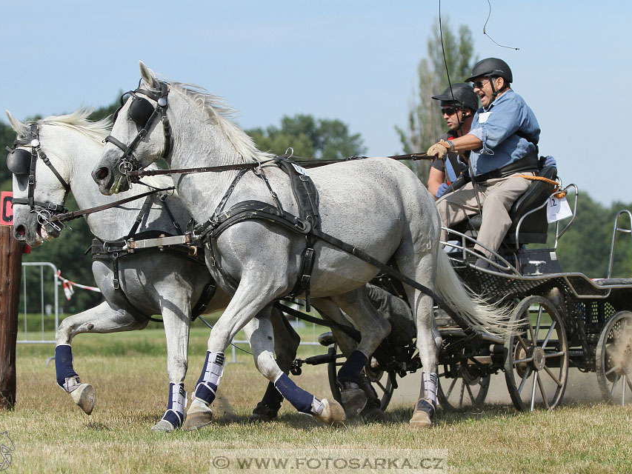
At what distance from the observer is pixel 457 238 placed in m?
14.9

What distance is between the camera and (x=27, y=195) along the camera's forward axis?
40.7ft

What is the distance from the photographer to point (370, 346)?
12989mm

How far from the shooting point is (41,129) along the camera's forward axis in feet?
41.7

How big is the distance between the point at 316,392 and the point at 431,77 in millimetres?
40066

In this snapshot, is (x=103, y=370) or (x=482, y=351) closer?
(x=482, y=351)

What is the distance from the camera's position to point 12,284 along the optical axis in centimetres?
1444

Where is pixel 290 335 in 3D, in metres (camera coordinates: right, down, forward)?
(-0.21, 0.81, 13.79)

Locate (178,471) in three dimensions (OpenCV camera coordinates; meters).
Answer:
(-0.67, 1.15, 8.22)

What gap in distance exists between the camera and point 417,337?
41.1 ft

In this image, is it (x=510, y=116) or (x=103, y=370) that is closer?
(x=510, y=116)

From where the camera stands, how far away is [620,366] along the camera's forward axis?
582 inches

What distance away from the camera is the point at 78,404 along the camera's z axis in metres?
11.7

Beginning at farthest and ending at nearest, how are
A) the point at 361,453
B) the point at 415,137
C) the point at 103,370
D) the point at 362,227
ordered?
the point at 415,137, the point at 103,370, the point at 362,227, the point at 361,453

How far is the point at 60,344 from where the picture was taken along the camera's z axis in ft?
40.0

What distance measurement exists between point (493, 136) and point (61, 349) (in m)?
4.01

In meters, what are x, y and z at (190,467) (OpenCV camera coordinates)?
(-0.62, 1.14, 8.30)

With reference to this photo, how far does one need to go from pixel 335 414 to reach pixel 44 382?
9.20m

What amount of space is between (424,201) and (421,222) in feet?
0.70

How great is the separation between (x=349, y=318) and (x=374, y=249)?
355 centimetres

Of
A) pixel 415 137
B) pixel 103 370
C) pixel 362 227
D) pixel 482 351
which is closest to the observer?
pixel 362 227

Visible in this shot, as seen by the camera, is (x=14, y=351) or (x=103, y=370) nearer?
(x=14, y=351)

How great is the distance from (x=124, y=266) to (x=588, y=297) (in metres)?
4.52
